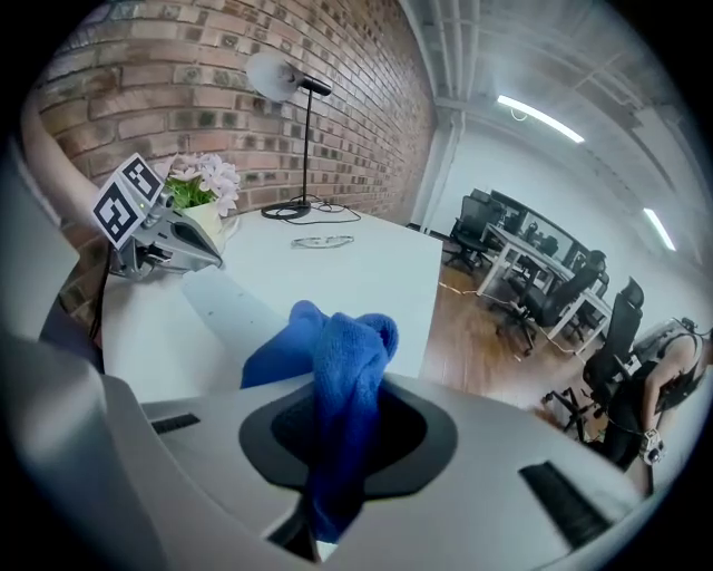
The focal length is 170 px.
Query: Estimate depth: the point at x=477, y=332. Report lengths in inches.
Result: About 51.5in
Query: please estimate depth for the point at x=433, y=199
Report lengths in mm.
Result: About 2966mm
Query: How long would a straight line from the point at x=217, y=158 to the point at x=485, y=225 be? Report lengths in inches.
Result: About 124.9in
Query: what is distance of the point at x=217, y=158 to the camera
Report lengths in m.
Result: About 0.260m
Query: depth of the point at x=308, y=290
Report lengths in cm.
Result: About 23.8cm
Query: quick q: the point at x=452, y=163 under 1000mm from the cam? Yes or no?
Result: No
